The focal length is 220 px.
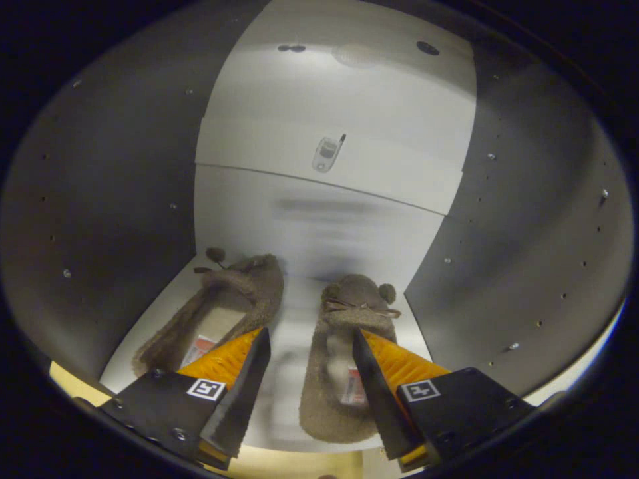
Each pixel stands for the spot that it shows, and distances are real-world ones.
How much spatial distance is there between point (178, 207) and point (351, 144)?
0.729 ft

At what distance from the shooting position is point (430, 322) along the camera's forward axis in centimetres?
22.7

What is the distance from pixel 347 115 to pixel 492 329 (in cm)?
28.8

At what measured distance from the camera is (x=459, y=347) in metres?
0.160

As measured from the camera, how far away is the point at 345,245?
0.285 m

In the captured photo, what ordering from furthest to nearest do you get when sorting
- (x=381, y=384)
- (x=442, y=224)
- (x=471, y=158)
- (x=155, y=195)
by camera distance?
(x=442, y=224), (x=471, y=158), (x=155, y=195), (x=381, y=384)

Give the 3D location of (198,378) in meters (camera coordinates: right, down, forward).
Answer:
(-0.054, 0.070, 0.065)

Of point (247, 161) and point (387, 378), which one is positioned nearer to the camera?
point (387, 378)

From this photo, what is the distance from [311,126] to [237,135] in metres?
0.088

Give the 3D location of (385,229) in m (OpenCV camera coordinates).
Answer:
(0.084, -0.016, 0.271)

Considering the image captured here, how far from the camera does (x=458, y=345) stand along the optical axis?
0.533 ft

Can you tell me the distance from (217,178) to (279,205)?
93 millimetres

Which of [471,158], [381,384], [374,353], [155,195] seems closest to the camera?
[381,384]

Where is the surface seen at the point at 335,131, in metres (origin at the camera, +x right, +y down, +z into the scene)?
(0.017, -0.140, 0.218)

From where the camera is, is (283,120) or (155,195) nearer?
(155,195)

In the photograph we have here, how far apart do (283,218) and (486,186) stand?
24.6 cm

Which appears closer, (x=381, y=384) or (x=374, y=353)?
(x=381, y=384)

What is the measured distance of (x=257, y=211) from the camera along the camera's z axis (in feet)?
0.876

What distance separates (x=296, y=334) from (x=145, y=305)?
17.3 cm

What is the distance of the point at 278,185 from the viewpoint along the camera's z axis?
250 millimetres

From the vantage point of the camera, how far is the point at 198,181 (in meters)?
0.248

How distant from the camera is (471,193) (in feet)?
0.675

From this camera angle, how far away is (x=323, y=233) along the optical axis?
278mm
